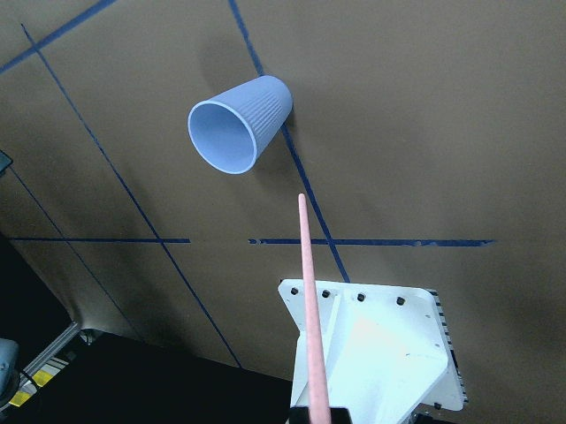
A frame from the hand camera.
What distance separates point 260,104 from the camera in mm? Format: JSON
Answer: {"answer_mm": 423}
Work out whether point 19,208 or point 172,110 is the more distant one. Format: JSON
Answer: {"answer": "point 19,208"}
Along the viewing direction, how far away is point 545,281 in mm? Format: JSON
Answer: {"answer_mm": 460}
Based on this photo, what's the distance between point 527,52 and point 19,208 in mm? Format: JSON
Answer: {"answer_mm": 1187}
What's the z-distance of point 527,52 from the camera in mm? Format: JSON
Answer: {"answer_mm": 340}
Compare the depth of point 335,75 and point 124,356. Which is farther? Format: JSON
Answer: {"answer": "point 124,356"}
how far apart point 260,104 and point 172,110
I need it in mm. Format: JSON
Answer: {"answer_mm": 213}
